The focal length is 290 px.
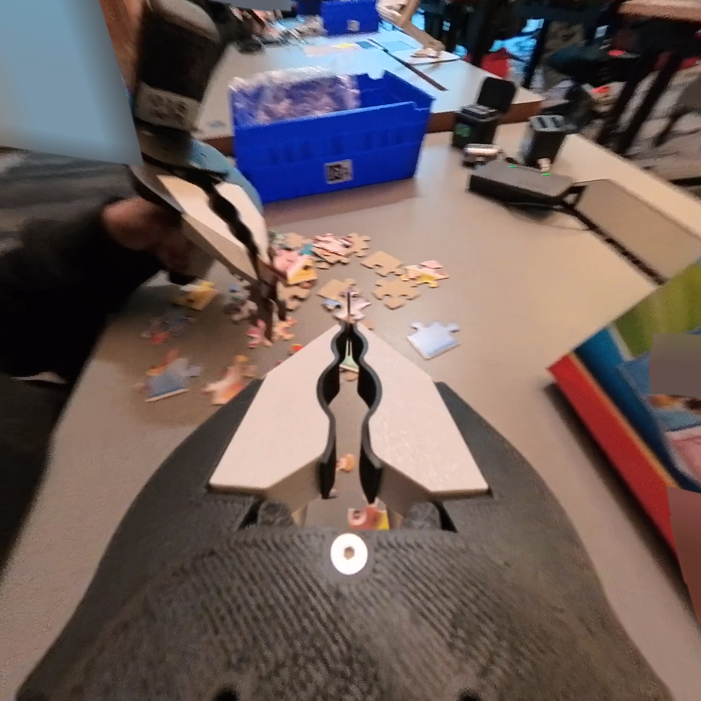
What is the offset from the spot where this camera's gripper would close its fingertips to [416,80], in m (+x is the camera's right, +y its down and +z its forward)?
(0.173, -0.693, 0.619)

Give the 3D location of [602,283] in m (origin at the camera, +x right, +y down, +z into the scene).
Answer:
(0.271, -0.072, 0.316)

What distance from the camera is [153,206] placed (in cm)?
25.2

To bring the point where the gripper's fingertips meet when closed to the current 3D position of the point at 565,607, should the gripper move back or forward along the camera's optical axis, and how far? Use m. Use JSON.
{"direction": "back", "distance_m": 0.109}

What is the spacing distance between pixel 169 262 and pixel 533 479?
330 mm

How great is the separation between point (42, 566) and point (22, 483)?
62 millimetres

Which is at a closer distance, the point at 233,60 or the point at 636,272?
the point at 636,272

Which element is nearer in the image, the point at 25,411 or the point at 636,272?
the point at 25,411

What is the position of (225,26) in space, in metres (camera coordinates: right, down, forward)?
(-0.637, -1.645, 1.493)

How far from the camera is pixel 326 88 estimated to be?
50.8 centimetres

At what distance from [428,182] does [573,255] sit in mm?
248

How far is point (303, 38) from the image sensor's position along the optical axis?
4.262ft

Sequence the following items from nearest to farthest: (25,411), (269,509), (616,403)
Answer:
(269,509) < (616,403) < (25,411)

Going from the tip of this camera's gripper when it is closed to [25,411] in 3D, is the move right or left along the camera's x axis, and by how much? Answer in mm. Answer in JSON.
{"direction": "left", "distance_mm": 257}

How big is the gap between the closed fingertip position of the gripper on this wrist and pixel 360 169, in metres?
0.41

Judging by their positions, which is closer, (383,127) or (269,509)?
(269,509)

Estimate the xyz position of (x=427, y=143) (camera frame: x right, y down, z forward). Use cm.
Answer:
(15.1, -40.5, 57.6)

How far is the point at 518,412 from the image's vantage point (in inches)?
9.18

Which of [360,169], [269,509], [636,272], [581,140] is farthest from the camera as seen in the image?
[581,140]

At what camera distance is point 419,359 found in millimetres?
269

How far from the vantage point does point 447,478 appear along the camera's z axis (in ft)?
0.22

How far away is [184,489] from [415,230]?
0.40m

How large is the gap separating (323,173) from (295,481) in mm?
485

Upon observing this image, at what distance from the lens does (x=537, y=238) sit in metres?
0.37

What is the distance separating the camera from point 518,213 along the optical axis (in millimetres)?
408

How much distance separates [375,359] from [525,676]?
0.08 metres

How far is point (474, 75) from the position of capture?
77.4 cm
